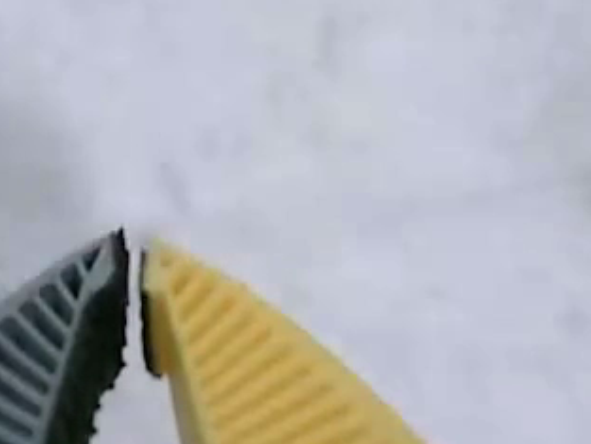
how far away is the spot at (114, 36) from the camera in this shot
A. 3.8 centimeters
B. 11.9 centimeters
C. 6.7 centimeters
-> B.
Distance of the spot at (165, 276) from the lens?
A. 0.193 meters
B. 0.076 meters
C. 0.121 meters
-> C.
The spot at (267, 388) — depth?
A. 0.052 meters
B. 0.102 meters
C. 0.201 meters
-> B.
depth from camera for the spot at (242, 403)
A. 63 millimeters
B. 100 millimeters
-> B.
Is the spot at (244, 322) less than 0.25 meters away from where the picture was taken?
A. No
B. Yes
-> B.
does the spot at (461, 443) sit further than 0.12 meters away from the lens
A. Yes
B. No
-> A.
